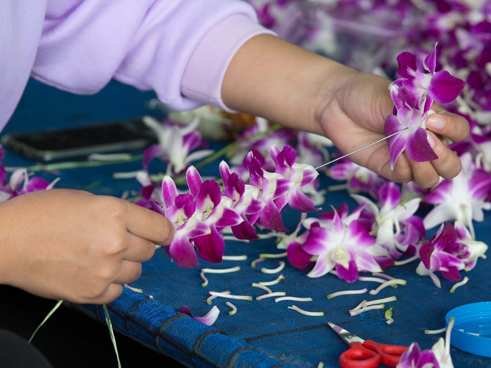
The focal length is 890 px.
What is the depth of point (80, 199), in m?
0.519
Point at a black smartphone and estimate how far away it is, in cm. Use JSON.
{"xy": [81, 141], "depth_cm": 88.1}
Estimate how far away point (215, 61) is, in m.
0.687
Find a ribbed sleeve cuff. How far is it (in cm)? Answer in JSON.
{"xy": [216, 59], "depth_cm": 68.6}
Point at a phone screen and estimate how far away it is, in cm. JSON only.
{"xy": [87, 136], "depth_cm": 90.1}
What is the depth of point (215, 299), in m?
0.581
